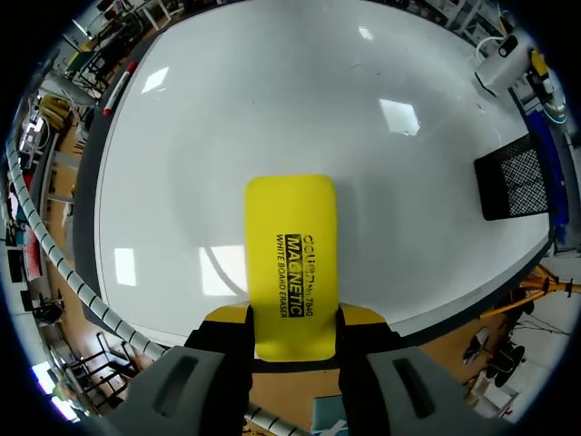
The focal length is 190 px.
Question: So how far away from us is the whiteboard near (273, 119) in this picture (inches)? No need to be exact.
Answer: Around 6 in.

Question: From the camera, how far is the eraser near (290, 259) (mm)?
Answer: Around 90 mm.

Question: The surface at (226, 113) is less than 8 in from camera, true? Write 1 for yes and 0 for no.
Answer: 1

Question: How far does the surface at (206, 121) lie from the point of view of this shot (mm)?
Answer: Around 149 mm.

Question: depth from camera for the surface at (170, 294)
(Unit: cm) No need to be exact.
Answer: Around 14 cm.

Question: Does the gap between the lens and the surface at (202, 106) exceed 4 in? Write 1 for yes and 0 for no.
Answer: 1

